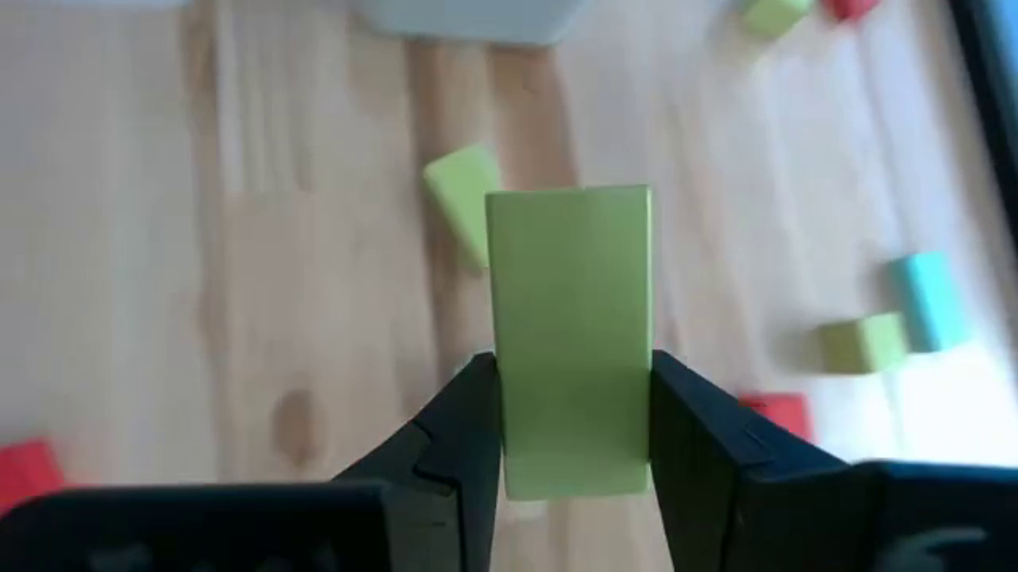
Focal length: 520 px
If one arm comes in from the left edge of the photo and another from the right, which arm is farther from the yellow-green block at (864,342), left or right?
Left
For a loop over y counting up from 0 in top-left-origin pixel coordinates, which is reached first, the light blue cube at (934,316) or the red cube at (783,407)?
The light blue cube
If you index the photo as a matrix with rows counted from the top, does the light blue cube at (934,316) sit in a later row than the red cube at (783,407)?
No
